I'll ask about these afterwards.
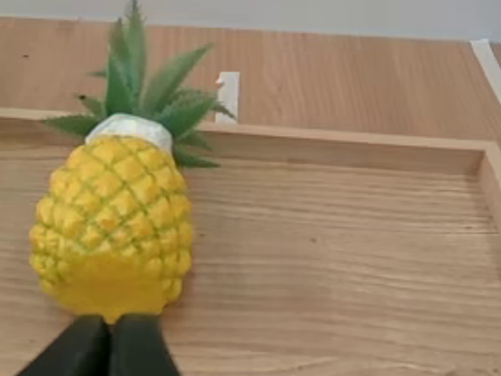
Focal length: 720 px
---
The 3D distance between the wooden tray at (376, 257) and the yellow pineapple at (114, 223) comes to 0.12 m.
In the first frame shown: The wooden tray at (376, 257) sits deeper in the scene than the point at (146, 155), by 0.05 m.
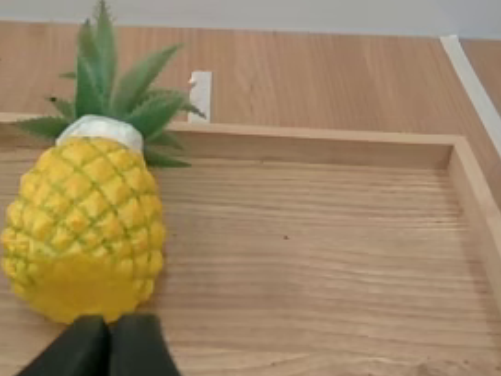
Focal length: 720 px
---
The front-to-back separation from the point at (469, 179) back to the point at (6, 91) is 0.08 m.
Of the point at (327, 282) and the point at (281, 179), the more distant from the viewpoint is the point at (281, 179).
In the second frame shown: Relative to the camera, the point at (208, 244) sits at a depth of 0.31 m.
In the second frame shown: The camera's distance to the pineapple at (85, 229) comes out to 0.23 m.
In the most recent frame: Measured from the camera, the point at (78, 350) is 0.10 m away.
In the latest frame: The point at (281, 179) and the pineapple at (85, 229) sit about 0.13 m from each other.
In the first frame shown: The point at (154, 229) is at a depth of 0.24 m.
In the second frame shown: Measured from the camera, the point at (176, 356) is 0.26 m away.
